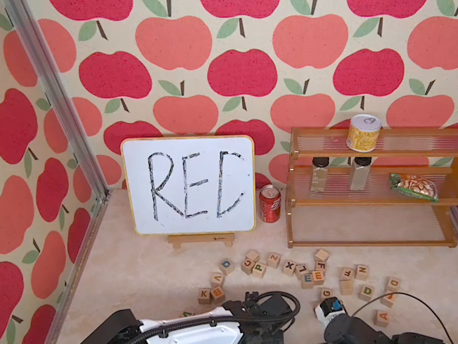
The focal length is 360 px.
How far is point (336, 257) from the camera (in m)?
1.063
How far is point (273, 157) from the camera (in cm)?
116.4
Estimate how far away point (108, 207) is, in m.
1.195
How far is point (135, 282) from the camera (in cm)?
101.1
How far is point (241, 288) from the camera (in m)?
0.995
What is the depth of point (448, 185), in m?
1.082
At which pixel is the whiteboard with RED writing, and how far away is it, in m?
(181, 185), 0.992 m
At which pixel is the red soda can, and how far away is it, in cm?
(270, 197), 106.6 cm
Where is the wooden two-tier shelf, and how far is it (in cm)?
(405, 192), 96.5 cm
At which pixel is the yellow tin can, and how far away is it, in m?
(362, 138), 0.883 m
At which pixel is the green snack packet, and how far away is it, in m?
(422, 187), 0.952 m
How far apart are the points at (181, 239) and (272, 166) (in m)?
0.385
